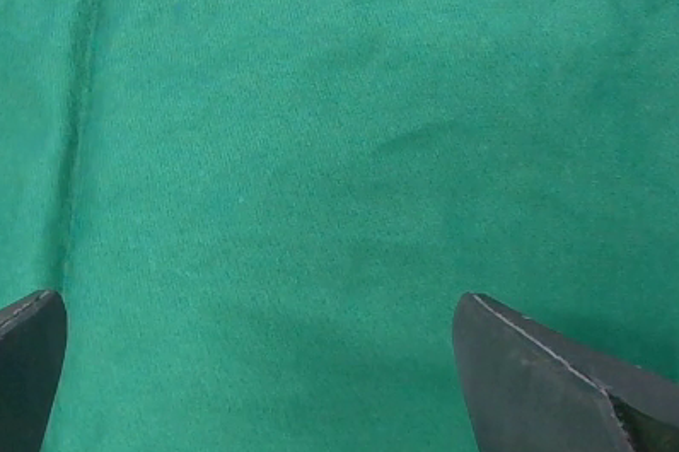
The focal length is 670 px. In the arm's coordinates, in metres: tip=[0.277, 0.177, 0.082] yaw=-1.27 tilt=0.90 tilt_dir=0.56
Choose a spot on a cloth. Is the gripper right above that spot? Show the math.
Cloth: pixel (265, 82)
Where the gripper would land: (325, 266)
Gap right in the picture ~ -0.020 m
Gap up in the picture ~ 0.063 m
Picture right, in the arm's axes = (cos(yaw), sin(yaw)) = (cos(-1.27), sin(-1.27)) = (0.296, -0.955)
Picture up, in the arm's axes = (-sin(yaw), cos(yaw)) = (0.955, 0.296)
Move = gap right * picture right + gap up * picture up = -0.020 * (0.296, -0.955) + 0.063 * (0.955, 0.296) = (0.054, 0.038) m
Goal = tip + move = (0.277, 0.177) + (0.054, 0.038) = (0.331, 0.215) m
Distance to move = sqrt(0.054**2 + 0.038**2) = 0.066 m
Lined up (within 0.02 m)? 0.066 >= 0.02, so no
